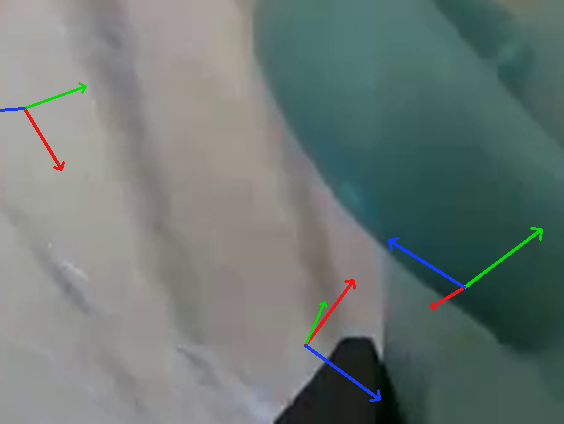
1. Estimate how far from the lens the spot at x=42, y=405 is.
Approximately 187 mm.
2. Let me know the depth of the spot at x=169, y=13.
It's 189 mm away.
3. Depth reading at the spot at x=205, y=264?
It's 187 mm away.
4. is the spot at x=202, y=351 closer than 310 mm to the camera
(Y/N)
Y
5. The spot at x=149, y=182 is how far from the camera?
It's roughly 188 mm from the lens.
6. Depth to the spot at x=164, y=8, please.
Close to 189 mm.
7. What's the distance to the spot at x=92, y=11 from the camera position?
Maybe 189 mm.
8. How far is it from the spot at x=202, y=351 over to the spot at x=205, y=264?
approx 19 mm
